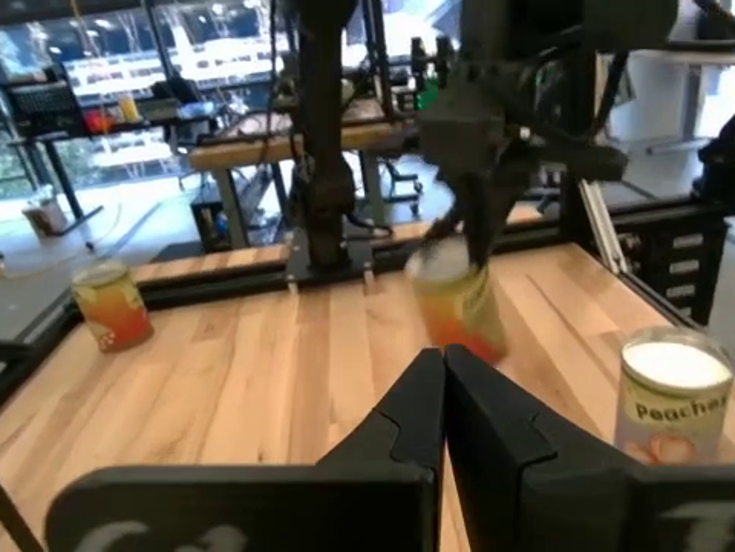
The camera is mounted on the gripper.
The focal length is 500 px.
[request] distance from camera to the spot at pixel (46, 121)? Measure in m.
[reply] Roughly 3.691 meters.
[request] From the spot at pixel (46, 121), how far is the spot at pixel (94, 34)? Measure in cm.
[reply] Close to 78.1 centimeters.
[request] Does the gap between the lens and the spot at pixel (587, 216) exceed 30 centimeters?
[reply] yes
